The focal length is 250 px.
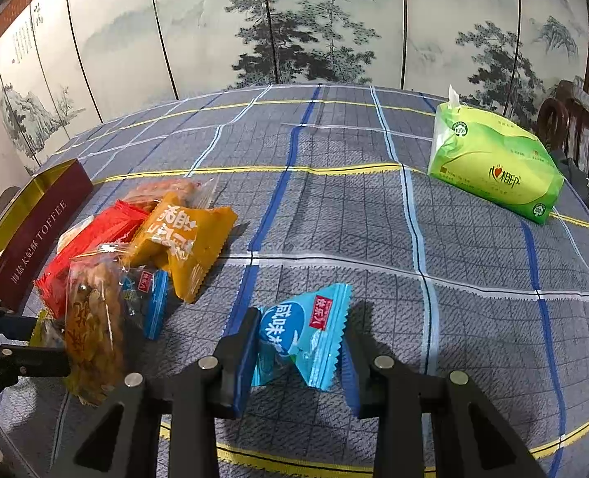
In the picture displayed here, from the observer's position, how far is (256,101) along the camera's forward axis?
1.295ft

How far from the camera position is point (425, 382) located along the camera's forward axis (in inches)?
2.55

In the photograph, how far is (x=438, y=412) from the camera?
5.6 centimetres

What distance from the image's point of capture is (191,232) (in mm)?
140

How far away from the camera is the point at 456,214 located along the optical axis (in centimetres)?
16.6

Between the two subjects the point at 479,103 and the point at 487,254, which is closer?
the point at 487,254

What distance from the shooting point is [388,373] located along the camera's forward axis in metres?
0.07

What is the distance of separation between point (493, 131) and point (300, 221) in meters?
0.19

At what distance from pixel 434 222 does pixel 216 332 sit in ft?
0.54

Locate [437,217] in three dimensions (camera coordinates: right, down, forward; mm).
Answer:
(108, -17, 170)

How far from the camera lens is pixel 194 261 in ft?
0.46

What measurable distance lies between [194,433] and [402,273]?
5.20 inches

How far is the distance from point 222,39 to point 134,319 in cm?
103.6

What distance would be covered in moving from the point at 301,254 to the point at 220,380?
99mm

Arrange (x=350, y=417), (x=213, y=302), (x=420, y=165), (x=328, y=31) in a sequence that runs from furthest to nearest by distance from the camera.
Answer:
1. (x=328, y=31)
2. (x=420, y=165)
3. (x=213, y=302)
4. (x=350, y=417)

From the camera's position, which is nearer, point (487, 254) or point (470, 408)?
point (470, 408)

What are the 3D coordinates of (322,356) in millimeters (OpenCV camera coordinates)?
(11, 44, 87)

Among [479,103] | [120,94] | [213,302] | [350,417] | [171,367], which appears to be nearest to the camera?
[350,417]

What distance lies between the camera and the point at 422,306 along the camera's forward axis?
12.4cm

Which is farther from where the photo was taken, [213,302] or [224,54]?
[224,54]

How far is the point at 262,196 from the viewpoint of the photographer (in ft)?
0.66

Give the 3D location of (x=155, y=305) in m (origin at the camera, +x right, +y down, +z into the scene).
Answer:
(-0.082, 0.039, 0.131)

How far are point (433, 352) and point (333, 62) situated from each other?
985 mm
